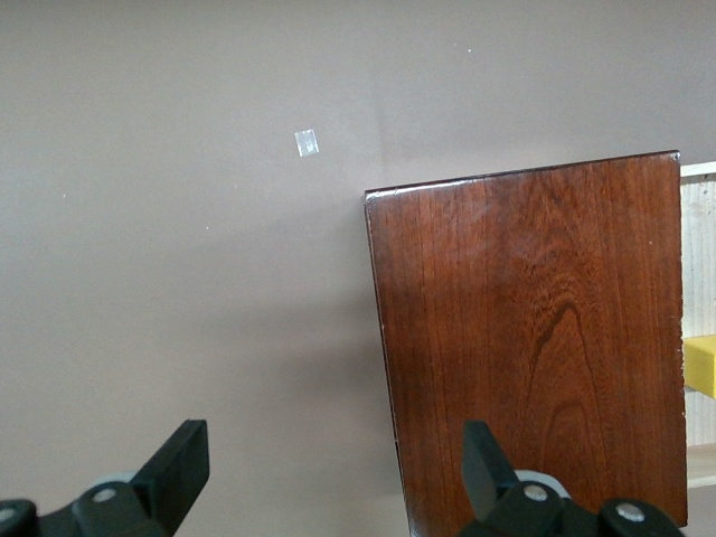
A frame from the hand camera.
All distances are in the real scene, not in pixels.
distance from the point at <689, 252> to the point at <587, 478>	10.0 inches
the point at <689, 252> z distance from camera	17.6 inches
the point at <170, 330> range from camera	22.3 inches
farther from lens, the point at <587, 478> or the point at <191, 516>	The point at <191, 516>
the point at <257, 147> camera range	20.9 inches
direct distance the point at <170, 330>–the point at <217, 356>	2.7 inches
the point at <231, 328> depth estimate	22.3 inches
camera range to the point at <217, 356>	22.5 inches
